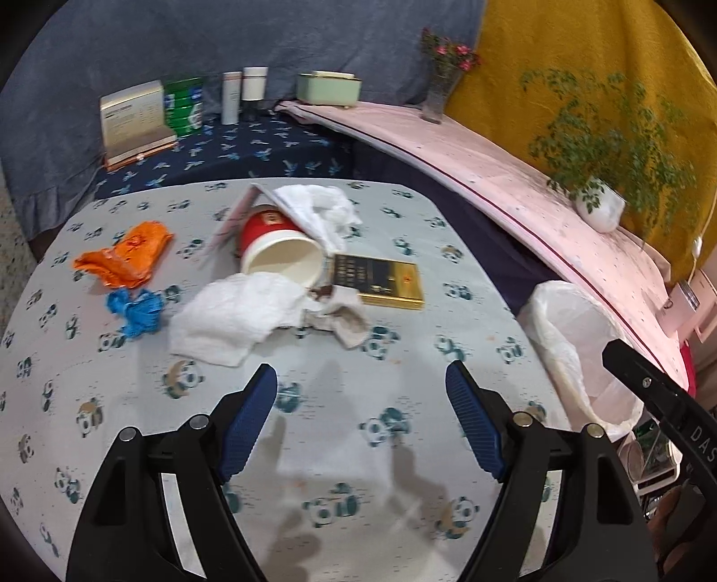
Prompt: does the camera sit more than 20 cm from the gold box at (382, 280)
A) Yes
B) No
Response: A

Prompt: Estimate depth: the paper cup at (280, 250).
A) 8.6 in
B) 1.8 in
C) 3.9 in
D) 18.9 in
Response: A

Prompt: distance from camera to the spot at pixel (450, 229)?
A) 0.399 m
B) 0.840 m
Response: A

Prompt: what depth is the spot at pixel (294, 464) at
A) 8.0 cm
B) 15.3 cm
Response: B

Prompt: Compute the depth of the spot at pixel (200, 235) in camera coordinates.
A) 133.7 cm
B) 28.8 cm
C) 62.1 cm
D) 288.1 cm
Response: B

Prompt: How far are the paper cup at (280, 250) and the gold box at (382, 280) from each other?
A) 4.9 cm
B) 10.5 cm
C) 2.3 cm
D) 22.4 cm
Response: B

